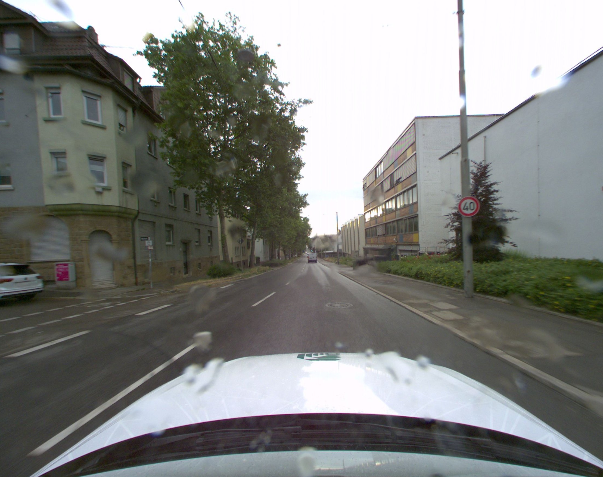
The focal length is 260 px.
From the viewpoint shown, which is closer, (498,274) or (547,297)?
(547,297)

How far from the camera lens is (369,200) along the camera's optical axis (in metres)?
50.8

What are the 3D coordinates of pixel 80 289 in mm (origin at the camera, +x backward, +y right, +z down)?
(-14460, -11600, 2675)

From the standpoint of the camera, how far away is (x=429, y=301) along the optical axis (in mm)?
7165

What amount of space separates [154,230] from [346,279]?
14116mm

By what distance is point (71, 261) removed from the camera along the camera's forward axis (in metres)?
14.6

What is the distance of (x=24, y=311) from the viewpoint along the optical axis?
9.67 meters

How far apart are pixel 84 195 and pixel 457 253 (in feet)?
63.9

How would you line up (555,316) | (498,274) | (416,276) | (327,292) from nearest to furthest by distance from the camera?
1. (555,316)
2. (498,274)
3. (327,292)
4. (416,276)

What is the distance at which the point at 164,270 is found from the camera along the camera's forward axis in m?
20.2

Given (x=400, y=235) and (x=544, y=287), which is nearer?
(x=544, y=287)

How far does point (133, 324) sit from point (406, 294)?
314 inches

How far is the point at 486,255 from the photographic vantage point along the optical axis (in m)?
12.3

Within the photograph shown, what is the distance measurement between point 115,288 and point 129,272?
4.46 ft

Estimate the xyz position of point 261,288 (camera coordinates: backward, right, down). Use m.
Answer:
(-12.79, -1.89, 2.38)

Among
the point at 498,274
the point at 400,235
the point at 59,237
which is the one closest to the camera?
the point at 498,274

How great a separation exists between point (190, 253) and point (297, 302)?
19.3 m

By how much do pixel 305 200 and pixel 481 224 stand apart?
29389 mm

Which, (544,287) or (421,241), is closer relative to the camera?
(544,287)

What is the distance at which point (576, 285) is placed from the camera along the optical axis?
16.7 feet

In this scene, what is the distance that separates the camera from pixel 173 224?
72.8ft

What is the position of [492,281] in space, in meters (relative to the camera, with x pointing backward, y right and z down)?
(-7.45, 5.69, 1.26)

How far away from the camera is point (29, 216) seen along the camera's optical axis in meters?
14.7
